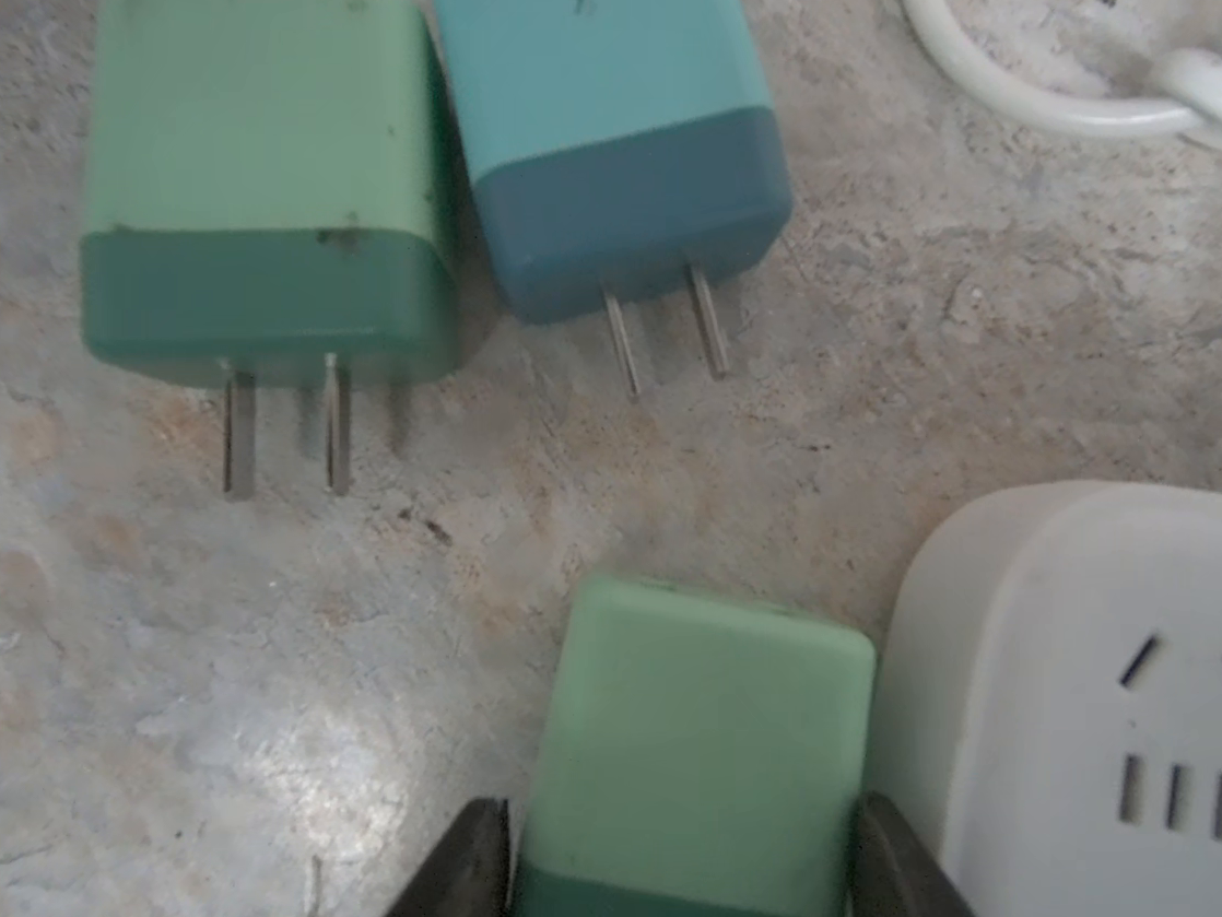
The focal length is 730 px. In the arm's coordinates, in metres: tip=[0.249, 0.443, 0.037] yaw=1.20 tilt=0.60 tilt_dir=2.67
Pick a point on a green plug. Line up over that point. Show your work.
Green plug: pixel (696, 777)
Spot straight below the gripper: (653, 842)
Offset right in the image ≈ 0.005 m
Offset up in the image ≈ 0.009 m
Image right, in the arm's axes = (cos(yaw), sin(yaw)) = (cos(1.20), sin(1.20)) = (0.362, 0.932)
Image up, in the arm's axes = (-sin(yaw), cos(yaw)) = (-0.932, 0.362)
Move = offset right × image right + offset up × image up = 0.005 × (0.362, 0.932) + 0.009 × (-0.932, 0.362) = (-0.007, 0.008) m
Target = tip + move = (0.249, 0.443) + (-0.007, 0.008) = (0.242, 0.451) m
Distance to move = √((-0.007)² + 0.008²) = 0.011 m
Lined up before moving (within 0.02 m)? 0.011 < 0.02, so yes
